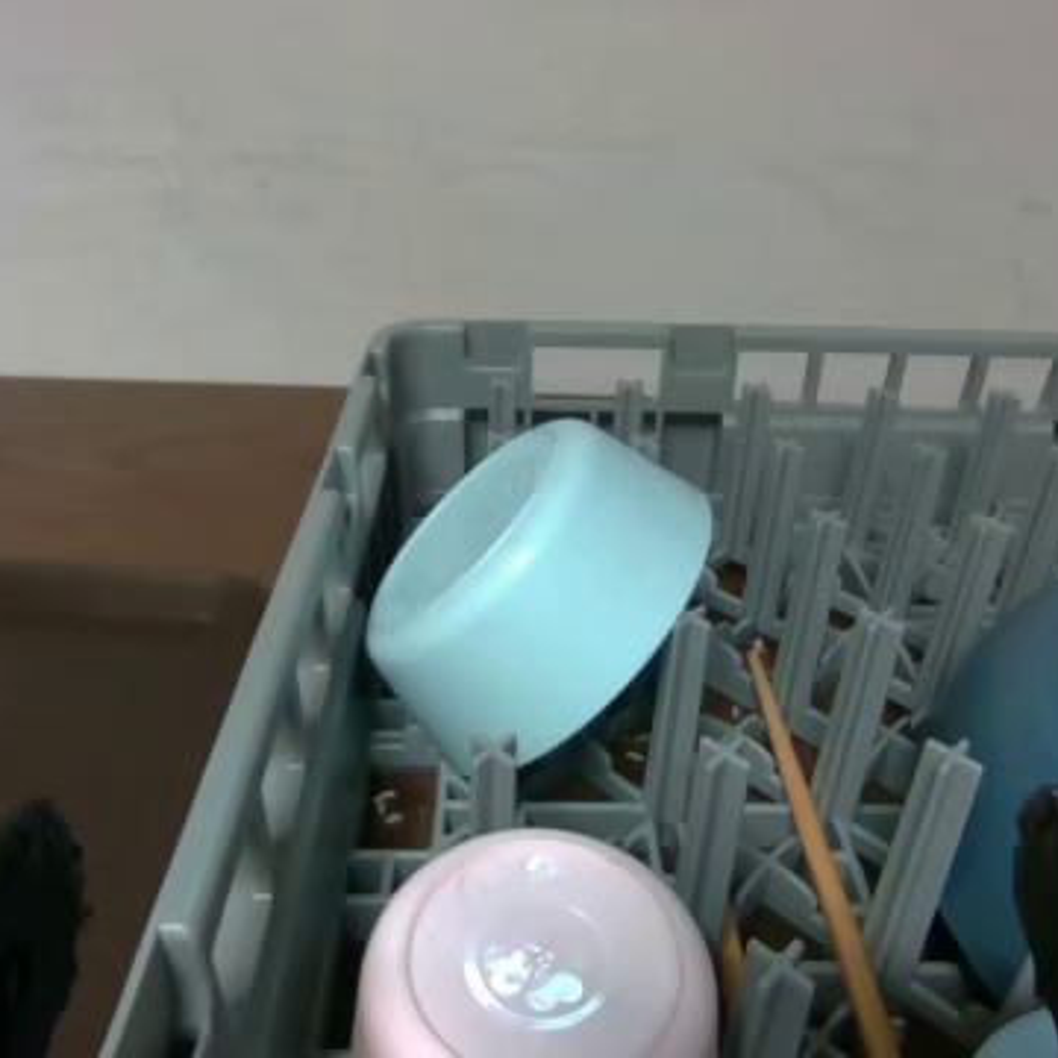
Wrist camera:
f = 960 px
[request] From the wooden chopstick at x=850, y=953, in which camera directions and by how much does the light blue cup at x=545, y=568 lie? Left/right, up/down, forward/back please. Report lengths in millimetres. Count right and down and forward as positive.
[reply] [-80, -101, 2]
[request] Would the light blue cup turn out narrow enough for fingers spreading to 50 mm?
[reply] Nope.
